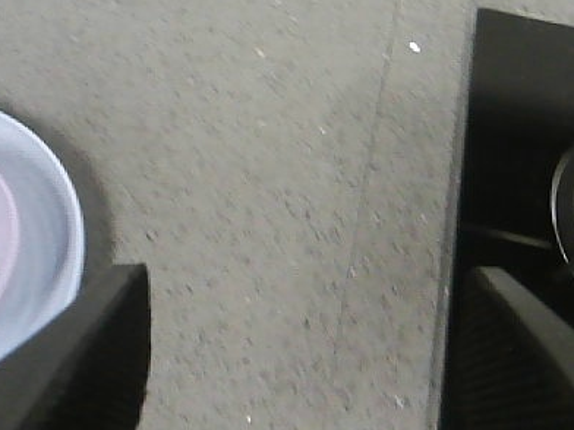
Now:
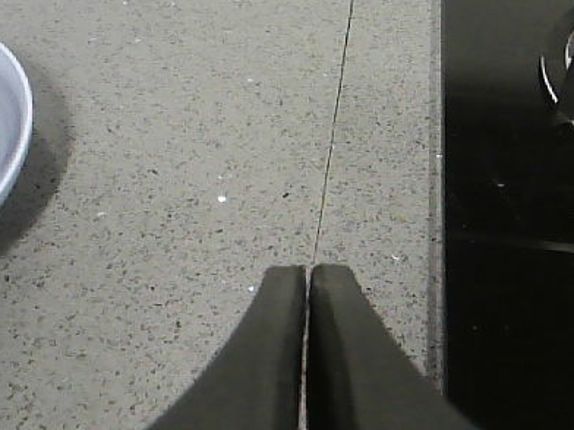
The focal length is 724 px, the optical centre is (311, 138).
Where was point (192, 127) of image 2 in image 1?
[227, 241]
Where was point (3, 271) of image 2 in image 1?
hidden
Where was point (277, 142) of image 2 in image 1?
[303, 265]
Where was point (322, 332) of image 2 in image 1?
on the gripper
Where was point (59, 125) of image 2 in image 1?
[104, 226]
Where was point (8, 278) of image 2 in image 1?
hidden
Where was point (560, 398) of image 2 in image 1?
out of view
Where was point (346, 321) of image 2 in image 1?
on the gripper
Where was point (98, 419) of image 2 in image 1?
out of view
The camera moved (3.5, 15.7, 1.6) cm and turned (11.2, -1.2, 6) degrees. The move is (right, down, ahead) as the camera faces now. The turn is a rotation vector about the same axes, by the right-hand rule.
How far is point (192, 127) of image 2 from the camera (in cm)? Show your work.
Match in image 1: (227, 241)
Lens distortion: small
With the camera's turn undone = (227, 241) rotated by (-11.2, 1.2, -6) degrees = (258, 399)
Shift in y = 399 − 127 = 272 px
Pixels from centre = 399 − 138 = 261 px
Depth = (focal length × move down − pixels from centre × move ahead) / shift = (724 × 15.7 − 261 × 1.6) / 272 = (11366.8 − 417.6) / 272 = 10949.2 / 272 = 40.3 cm
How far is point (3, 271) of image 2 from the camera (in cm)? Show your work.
Match in image 1: hidden, so can't triangulate
Depth ≈ 33.3 cm
